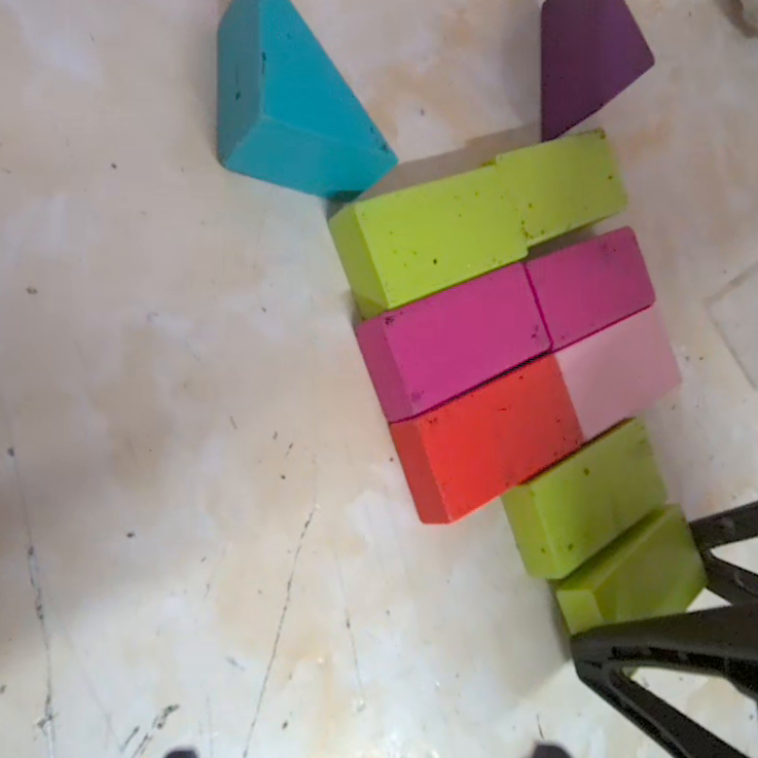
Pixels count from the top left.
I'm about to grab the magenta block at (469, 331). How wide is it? about 3 cm
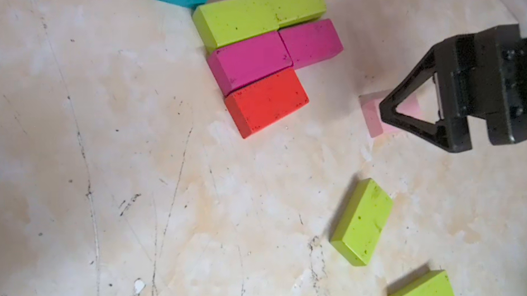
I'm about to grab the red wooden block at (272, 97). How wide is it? about 3 cm
